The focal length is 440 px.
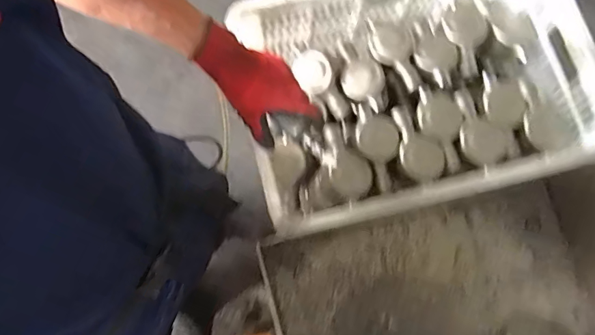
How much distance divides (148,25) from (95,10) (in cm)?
5.3

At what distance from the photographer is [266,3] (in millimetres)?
711

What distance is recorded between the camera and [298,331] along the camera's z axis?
2.412 feet

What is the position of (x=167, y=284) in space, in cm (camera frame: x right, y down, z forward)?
(-13.3, 12.0, 45.0)

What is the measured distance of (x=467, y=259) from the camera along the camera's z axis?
0.767 metres

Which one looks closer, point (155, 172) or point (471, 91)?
point (155, 172)

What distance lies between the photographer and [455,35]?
81.6 centimetres

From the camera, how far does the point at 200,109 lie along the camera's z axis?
4.920 feet

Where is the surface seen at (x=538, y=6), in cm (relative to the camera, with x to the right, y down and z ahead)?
(44.5, -29.7, 82.5)

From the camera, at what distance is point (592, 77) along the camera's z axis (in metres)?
0.748

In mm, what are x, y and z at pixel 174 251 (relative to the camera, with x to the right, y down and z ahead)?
(-129, 89, 464)

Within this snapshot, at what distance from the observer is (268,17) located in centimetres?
76.1

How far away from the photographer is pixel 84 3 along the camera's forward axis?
0.446 m

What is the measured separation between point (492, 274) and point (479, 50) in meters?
0.429

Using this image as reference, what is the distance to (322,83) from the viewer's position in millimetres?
788

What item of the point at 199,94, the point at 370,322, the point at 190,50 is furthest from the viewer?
the point at 199,94

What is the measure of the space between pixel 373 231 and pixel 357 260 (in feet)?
0.185

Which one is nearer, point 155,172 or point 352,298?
point 155,172

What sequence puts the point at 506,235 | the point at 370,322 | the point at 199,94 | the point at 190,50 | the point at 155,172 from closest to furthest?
the point at 155,172 < the point at 190,50 < the point at 370,322 < the point at 506,235 < the point at 199,94

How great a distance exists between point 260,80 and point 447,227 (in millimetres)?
436

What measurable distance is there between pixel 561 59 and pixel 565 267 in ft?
1.234

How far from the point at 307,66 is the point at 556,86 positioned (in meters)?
0.450

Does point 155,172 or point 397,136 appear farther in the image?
point 397,136
